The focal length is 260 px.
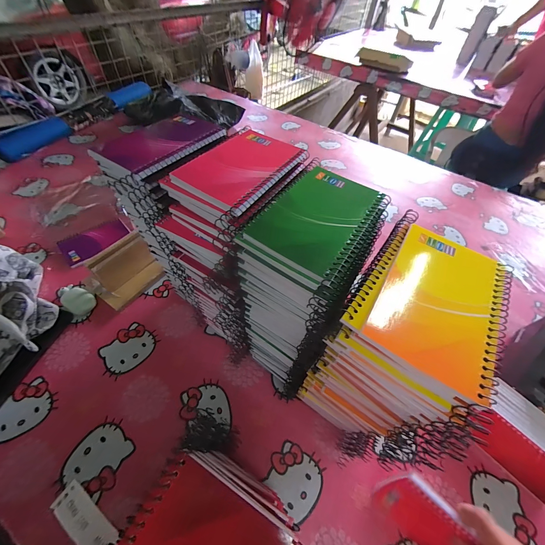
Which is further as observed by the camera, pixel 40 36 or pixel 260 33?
pixel 260 33

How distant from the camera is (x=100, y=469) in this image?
0.336m

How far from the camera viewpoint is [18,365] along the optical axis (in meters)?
0.395

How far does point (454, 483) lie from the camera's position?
0.351 metres

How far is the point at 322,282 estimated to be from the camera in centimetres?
19.0

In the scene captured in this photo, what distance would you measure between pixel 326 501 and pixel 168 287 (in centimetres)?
42.1

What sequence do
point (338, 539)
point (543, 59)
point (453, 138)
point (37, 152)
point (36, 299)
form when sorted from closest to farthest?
point (338, 539) < point (36, 299) < point (37, 152) < point (543, 59) < point (453, 138)

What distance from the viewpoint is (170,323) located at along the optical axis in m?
0.460

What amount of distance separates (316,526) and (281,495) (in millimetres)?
52

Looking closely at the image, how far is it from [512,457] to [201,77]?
1699mm

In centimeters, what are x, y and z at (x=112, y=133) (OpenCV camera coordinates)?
(-58.3, -50.6, 92.7)

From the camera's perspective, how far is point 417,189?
0.783m

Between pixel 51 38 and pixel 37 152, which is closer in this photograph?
pixel 37 152

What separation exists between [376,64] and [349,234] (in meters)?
1.820

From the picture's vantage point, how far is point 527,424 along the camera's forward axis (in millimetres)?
325

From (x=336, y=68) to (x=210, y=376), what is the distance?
78.02 inches

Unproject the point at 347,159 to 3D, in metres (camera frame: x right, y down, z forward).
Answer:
(0.256, -0.384, 0.871)

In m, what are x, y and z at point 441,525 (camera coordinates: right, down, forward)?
(0.208, 0.313, 0.315)

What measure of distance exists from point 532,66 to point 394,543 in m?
1.638

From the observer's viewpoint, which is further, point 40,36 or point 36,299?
point 40,36

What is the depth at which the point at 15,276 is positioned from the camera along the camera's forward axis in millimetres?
452

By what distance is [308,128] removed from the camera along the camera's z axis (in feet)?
3.217

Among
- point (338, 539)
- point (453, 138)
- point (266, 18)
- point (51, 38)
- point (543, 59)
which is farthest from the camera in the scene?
point (453, 138)
